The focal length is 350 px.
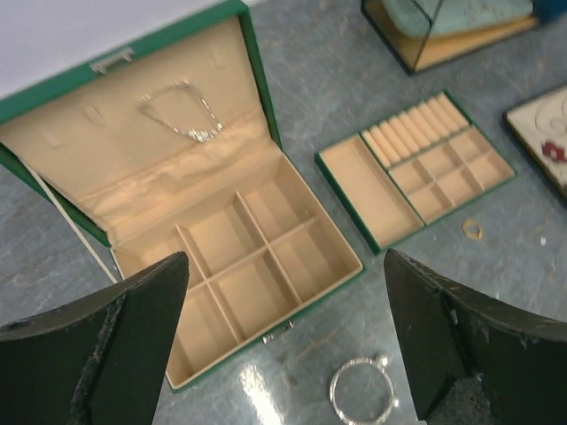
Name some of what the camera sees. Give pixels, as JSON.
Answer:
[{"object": "chain", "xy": [182, 111]}, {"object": "gold ring", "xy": [472, 229]}, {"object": "bangle", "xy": [361, 391]}]

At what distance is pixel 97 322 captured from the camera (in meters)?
0.080

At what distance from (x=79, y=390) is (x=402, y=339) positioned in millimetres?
100

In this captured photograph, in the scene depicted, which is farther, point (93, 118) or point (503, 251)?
point (503, 251)

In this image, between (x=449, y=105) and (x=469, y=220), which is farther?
(x=449, y=105)

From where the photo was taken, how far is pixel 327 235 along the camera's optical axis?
42.3 cm

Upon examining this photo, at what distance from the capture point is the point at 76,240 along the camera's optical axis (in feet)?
1.460

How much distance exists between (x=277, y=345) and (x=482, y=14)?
57.5 centimetres

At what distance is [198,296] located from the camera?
41.1 centimetres

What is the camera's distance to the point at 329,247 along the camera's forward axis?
0.429 meters

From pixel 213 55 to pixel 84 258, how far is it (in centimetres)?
30.2

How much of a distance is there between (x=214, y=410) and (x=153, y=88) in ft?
1.096

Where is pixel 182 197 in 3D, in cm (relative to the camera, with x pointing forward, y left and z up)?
(39.9, 12.1, 1.8)

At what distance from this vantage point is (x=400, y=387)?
379 mm

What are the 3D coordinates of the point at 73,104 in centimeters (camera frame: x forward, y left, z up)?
(27.6, 17.3, 8.8)

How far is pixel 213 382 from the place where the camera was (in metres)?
0.384

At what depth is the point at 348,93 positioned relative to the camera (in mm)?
517

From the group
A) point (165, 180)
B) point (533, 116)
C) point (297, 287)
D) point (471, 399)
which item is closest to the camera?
point (471, 399)
